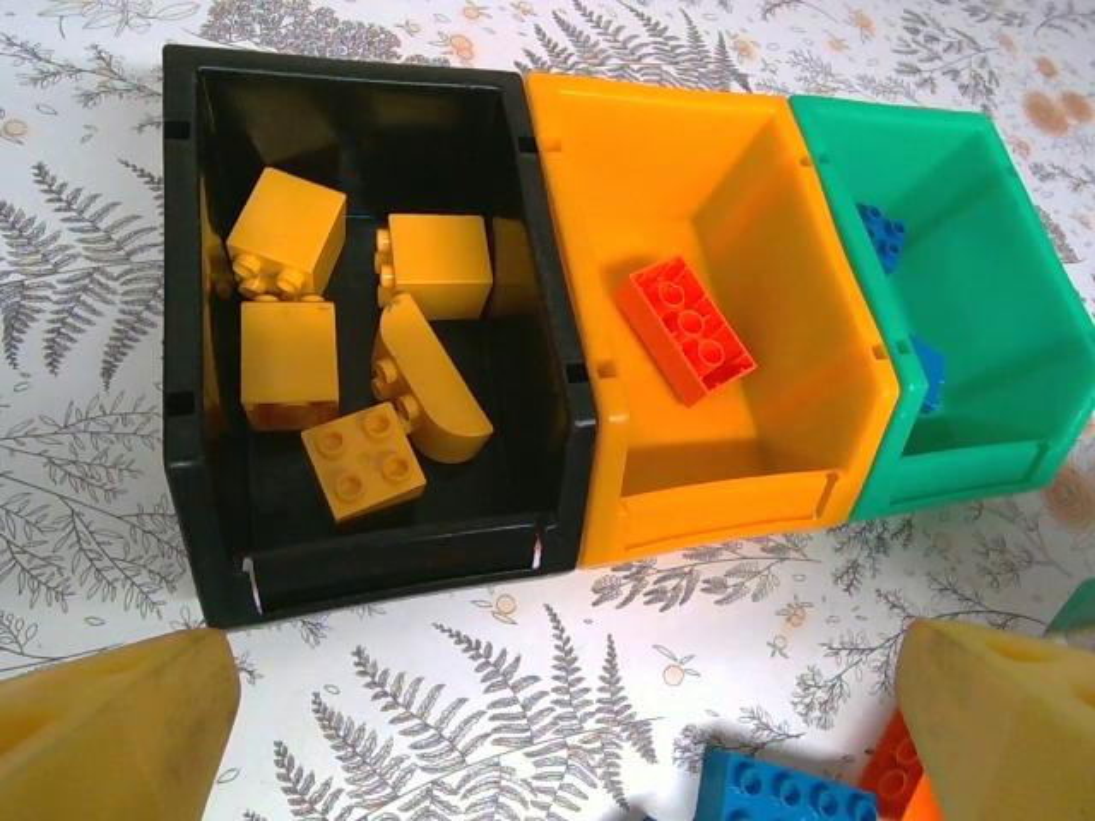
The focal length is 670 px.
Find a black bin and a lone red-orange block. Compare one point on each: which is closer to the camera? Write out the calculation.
Black bin: at (207, 513), depth ≈ 17.8 cm
Lone red-orange block: at (683, 329), depth ≈ 30.8 cm
Comparison: 17.8 < 30.8
Answer: black bin
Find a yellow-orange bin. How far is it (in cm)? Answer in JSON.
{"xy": [753, 496], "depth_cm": 25.4}
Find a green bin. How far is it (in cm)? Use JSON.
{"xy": [976, 471], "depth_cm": 29.4}
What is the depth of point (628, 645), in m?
0.26
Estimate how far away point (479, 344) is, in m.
0.29
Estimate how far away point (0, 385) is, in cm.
23.4
